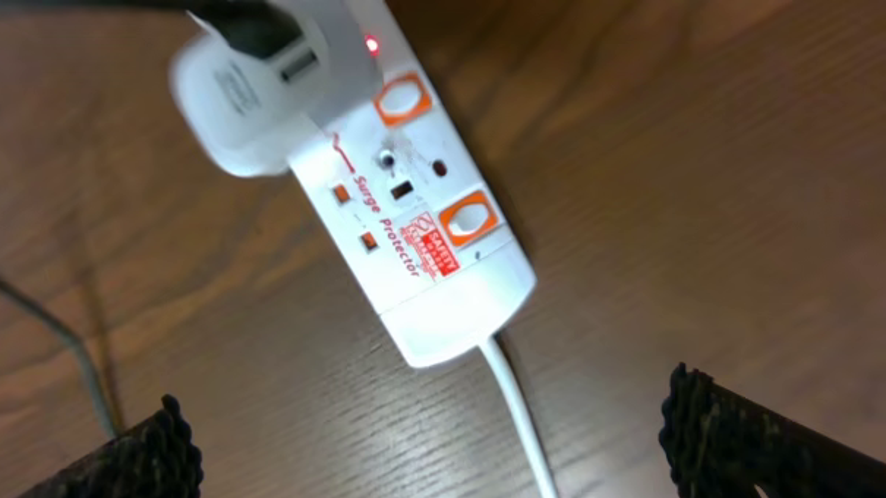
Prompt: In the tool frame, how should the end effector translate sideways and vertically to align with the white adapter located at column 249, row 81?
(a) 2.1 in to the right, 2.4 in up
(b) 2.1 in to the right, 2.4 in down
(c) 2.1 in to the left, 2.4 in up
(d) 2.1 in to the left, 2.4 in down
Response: (c)

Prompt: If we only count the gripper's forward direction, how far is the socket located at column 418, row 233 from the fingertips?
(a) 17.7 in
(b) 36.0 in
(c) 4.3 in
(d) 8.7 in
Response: (c)

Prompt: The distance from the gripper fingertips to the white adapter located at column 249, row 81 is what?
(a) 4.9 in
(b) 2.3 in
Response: (a)

